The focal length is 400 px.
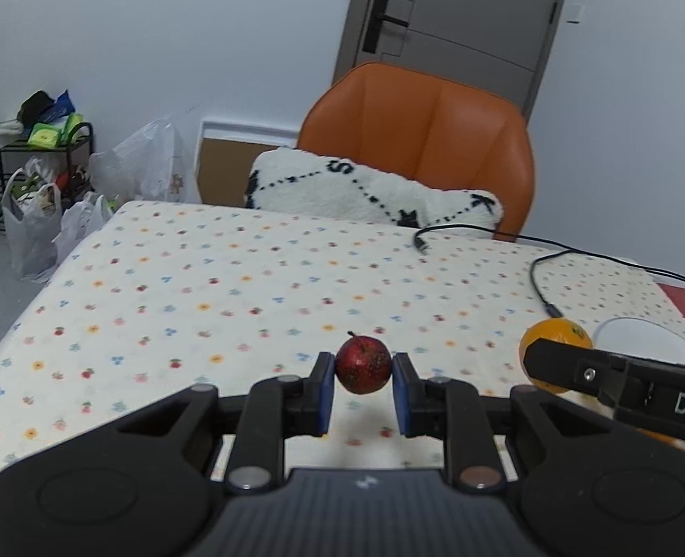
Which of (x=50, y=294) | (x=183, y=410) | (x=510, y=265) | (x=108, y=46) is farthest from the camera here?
(x=108, y=46)

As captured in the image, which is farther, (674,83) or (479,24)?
(479,24)

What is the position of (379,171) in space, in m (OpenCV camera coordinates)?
(0.067, -0.200, 0.715)

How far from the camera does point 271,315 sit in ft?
0.885

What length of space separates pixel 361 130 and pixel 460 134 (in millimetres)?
202

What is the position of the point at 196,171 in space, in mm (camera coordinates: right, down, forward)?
(-571, -411, 1429)

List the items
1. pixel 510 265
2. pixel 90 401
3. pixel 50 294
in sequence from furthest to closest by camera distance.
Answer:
pixel 510 265
pixel 50 294
pixel 90 401

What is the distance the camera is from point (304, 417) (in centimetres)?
10.0

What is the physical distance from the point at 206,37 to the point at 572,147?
1.447 m

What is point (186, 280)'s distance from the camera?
0.281m

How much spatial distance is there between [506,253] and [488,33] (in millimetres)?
1357

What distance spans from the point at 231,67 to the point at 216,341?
4.637ft

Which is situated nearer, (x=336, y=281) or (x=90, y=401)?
(x=90, y=401)

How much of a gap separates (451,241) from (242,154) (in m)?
1.196

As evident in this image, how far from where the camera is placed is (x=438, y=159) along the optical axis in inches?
30.12

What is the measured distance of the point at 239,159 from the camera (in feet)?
4.693

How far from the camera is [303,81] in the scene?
138.7cm

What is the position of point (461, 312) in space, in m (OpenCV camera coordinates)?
(0.098, 0.028, 0.314)

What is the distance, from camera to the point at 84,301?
0.775 feet

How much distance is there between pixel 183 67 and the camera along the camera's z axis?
128.7 cm

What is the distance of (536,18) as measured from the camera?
125.2cm

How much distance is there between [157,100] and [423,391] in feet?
5.360

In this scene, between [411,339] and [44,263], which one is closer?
[411,339]
